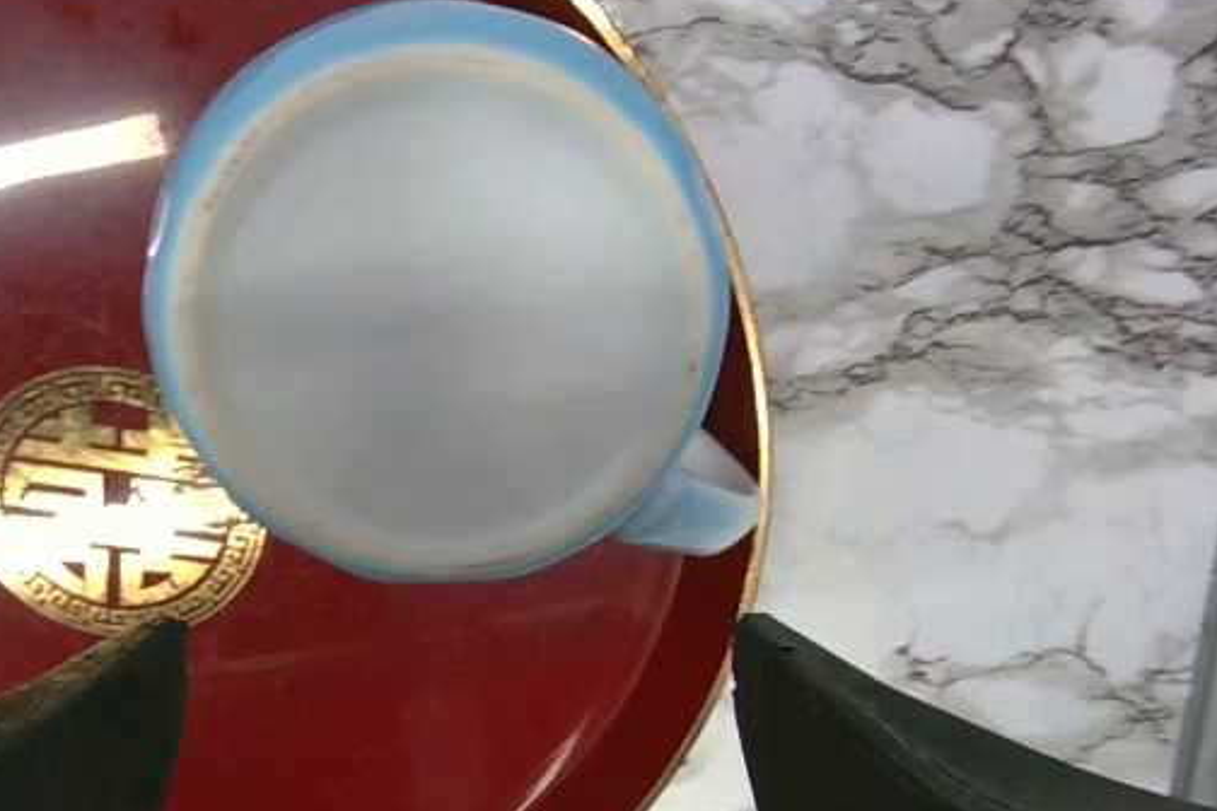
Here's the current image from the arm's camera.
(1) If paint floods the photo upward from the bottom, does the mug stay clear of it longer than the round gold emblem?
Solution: yes
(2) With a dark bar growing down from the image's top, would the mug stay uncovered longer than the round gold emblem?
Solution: no
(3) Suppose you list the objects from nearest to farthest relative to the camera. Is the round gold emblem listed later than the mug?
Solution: yes
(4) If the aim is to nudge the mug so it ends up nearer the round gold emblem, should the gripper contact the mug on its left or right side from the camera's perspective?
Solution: right
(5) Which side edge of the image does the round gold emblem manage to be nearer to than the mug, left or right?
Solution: left
